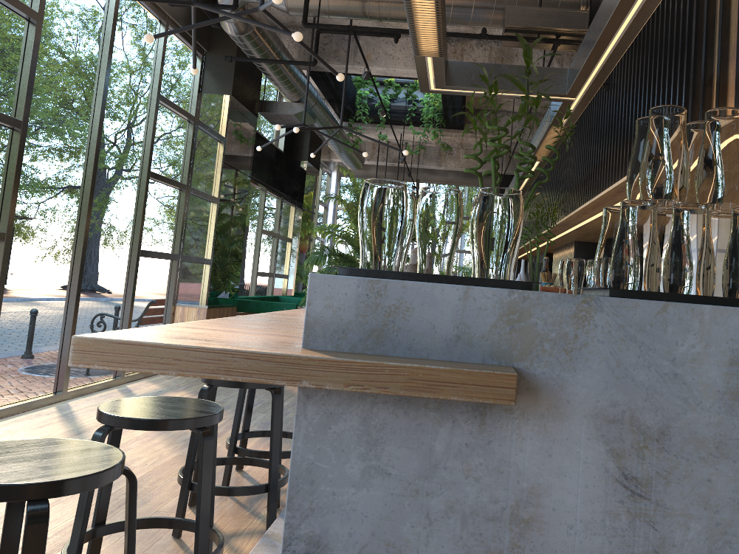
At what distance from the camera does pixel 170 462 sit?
427cm

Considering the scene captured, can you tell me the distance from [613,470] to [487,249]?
0.49 metres

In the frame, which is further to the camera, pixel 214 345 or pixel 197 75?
pixel 197 75

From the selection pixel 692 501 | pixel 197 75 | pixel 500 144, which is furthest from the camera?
pixel 197 75

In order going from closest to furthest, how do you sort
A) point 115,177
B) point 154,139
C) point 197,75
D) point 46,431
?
point 46,431, point 115,177, point 154,139, point 197,75

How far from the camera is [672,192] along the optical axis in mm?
1299

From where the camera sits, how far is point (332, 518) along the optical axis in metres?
1.33

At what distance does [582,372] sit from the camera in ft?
4.16

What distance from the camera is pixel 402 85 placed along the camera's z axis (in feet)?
38.4

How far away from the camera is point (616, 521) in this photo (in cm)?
126

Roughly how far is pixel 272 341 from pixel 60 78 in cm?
489

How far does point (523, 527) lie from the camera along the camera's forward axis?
1.28 meters

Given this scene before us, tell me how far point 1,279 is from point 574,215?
490 cm

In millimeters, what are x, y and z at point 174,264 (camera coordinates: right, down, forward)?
(-2226, -156, 7813)

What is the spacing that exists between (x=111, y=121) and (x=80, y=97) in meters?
0.51

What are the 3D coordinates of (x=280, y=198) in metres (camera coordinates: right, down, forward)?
(-1.57, -1.41, 11.75)

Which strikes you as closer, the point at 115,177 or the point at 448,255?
the point at 448,255

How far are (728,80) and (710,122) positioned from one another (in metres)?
2.02

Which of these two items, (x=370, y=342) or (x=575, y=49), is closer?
(x=370, y=342)

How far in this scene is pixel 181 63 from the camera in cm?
745

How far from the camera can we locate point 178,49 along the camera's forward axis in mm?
7341

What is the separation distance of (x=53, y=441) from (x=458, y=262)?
46.2ft

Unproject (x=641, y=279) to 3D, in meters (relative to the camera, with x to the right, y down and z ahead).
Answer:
(0.56, 0.01, 1.30)
